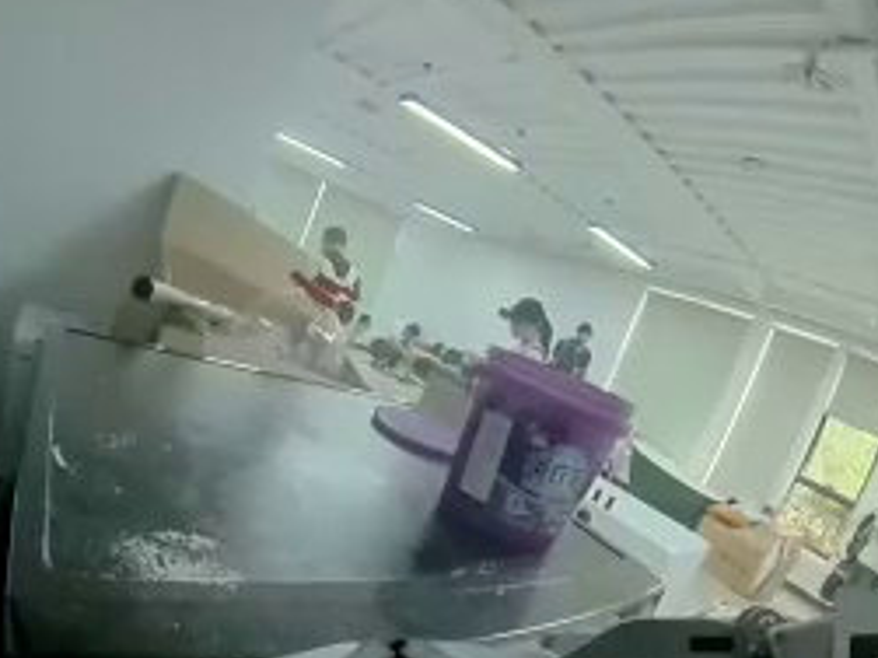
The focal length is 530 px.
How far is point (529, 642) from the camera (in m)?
0.35
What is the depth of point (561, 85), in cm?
290.7
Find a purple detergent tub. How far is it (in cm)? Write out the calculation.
Position in the image: (526, 449)
Opposite edges: (463, 432), (589, 485)
Span in pixels = sqrt((589 - 463)**2 + (485 - 432)**2) = 137 px
True span ~ 12.9 cm
Depth = focal length * true span / span in pixels = 530 * 12.9 / 137 = 49.9 cm
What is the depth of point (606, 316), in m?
5.26
